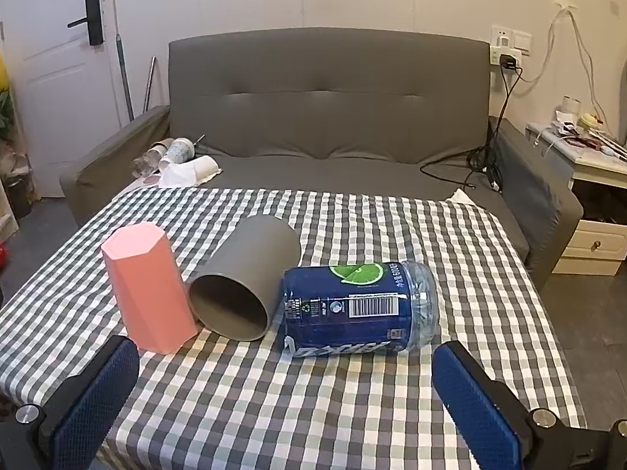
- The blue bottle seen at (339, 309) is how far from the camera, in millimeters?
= 237
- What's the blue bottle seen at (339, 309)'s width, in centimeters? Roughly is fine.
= 6
